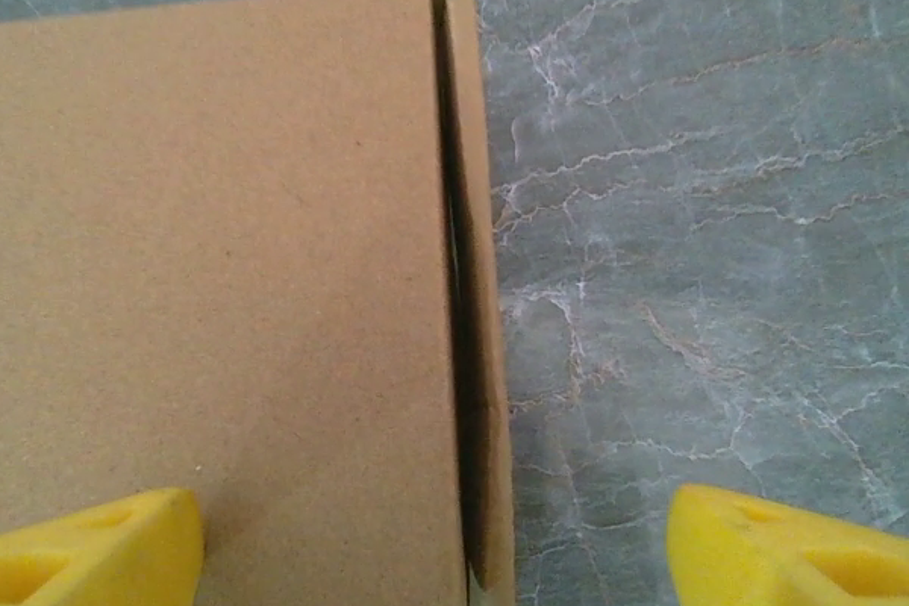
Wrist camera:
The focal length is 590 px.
Relative to the camera, the cardboard seen at (217, 256) sits at a depth of 11.2 centimetres.
Relative to my fingers, the cardboard seen at (217, 256) is on my left.
